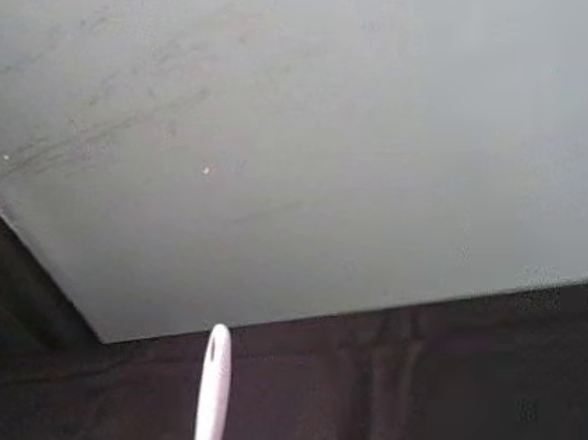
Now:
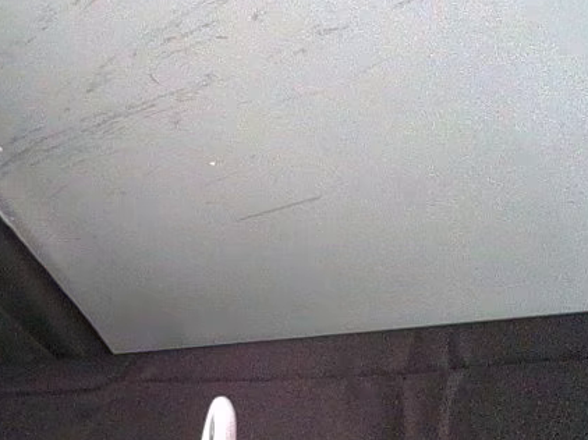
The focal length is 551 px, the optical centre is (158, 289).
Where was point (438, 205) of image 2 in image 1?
[411, 209]
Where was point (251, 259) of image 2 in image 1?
[241, 261]
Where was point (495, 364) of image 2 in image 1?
[448, 334]
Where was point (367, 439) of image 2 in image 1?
[341, 399]
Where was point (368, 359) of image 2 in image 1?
[343, 335]
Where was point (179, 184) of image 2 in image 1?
[174, 190]
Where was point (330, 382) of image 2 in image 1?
[311, 355]
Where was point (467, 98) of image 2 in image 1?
[434, 112]
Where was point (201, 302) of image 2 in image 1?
[194, 302]
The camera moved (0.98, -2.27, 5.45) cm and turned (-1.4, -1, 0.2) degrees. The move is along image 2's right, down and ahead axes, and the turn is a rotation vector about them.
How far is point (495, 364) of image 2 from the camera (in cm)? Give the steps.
Same point in image 1: (448, 334)
Lens distortion: small
Without the rotation = (448, 334) rotated by (1.4, 1, -0.2) degrees = (460, 320)
Disparity in y = 320 - 364 = -44 px
Pixels from centre = 320 - 289 = 31 px
Depth = (focal length * move down - pixels from centre * move ahead) / disparity = (551 * (-2.27) - 31 * 5.45) / (-44) = (-1250.77 - 168.95) / (-44) = -1419.72 / (-44) = 32.3 cm
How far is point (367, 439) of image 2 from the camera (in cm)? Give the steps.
Same point in image 1: (341, 399)
Lens distortion: small
Without the rotation = (341, 399) rotated by (1.4, 1, -0.2) degrees = (351, 385)
Disparity in y = 385 - 439 = -54 px
Pixels from centre = 385 - 289 = 96 px
Depth = (focal length * move down - pixels from centre * move ahead) / disparity = (551 * (-2.27) - 96 * 5.45) / (-54) = (-1250.77 - 523.2) / (-54) = -1773.97 / (-54) = 32.9 cm
